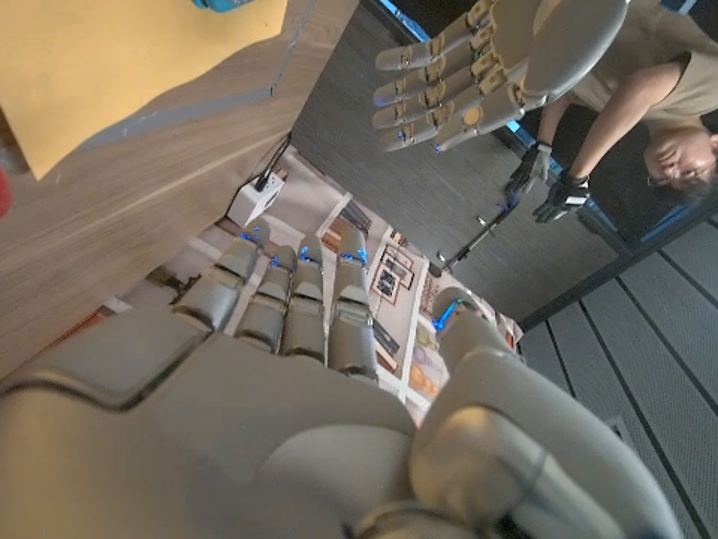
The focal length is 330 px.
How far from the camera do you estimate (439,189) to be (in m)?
1.799

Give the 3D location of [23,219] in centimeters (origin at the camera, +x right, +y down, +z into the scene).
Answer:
(-22.9, -3.2, 19.5)

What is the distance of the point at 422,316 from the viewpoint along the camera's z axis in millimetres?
829

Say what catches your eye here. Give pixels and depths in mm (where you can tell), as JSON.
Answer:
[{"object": "sheet", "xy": [108, 60], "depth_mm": 189}, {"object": "person", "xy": [654, 122]}]

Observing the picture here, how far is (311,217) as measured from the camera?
89.7cm

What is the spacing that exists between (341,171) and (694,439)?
5.907 ft

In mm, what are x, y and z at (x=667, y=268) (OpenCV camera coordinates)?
(1415, 1, 1783)

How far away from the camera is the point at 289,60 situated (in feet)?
1.537

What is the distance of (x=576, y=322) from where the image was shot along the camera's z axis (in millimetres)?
2008

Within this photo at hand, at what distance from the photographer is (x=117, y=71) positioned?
0.199 meters

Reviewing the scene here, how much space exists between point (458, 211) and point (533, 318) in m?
0.796

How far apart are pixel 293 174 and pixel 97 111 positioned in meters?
0.713

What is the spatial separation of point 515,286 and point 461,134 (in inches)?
75.80

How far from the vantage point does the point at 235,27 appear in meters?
0.296

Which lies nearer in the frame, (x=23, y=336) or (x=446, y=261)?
(x=23, y=336)

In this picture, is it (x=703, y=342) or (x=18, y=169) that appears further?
(x=703, y=342)

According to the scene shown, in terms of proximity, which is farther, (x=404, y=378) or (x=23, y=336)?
(x=404, y=378)

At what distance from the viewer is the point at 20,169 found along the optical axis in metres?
0.175
